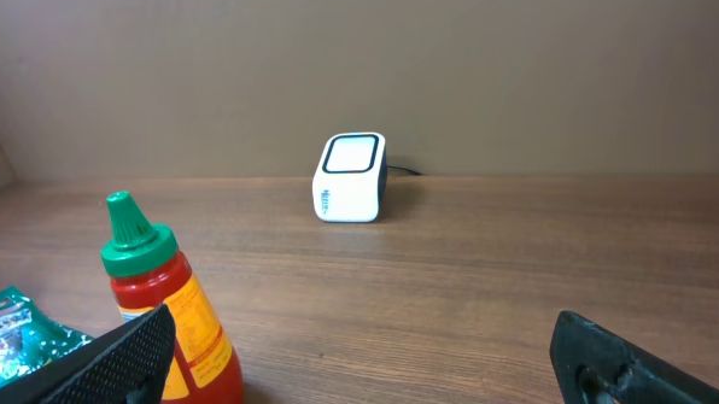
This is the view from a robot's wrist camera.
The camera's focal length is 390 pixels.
**Question:** Assuming grippers parked at each side edge of the image and the closer one picks things up, will the left gripper pick up the green packet at column 24, row 339?
**Answer:** Yes

**Question:** If a crop mistakenly cut the green packet at column 24, row 339 out of the photo, which half was kept, left or right?
**Answer:** Right

**Question:** After a quarter turn counterclockwise, is the white cube scanner above or below the bottle at column 153, row 279?
**Answer:** Above

**Question:** Counting items across the picture from one side, which side, right or left, should you count from for the white cube scanner to be counted before the bottle at column 153, row 279?
**Answer:** Right

**Question:** If depth keying removed only the more distant of the white cube scanner and the green packet at column 24, row 339, would the green packet at column 24, row 339 stay in the picture?
**Answer:** Yes

**Question:** First claim: the green packet at column 24, row 339 is not nearer the camera than the bottle at column 153, row 279. Second claim: the bottle at column 153, row 279 is not nearer the camera than the green packet at column 24, row 339. Which is mistaken, the first claim or the second claim?
**Answer:** The second claim

